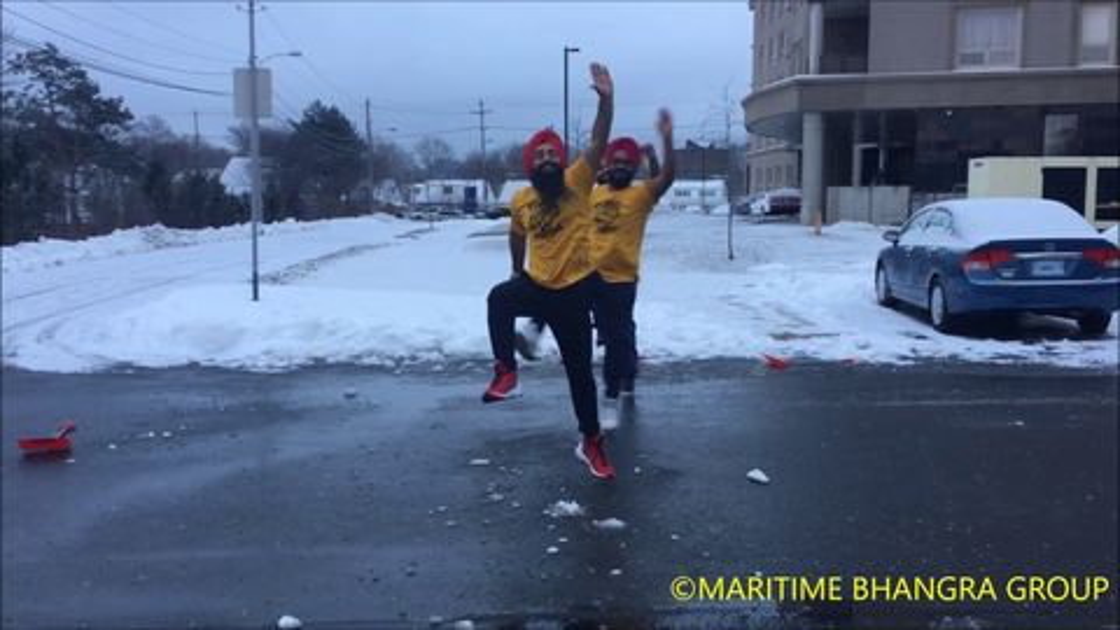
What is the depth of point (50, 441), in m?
7.180
